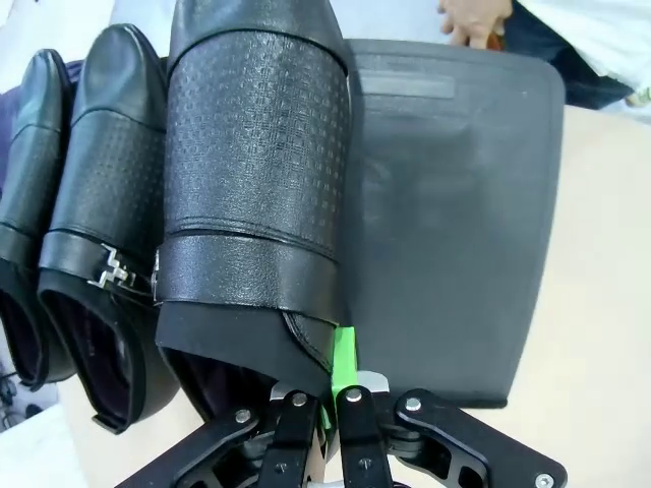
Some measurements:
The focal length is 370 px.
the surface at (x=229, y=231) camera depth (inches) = 4.1
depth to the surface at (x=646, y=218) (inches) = 10.8
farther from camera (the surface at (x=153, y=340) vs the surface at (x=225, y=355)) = surface at (x=153, y=340)
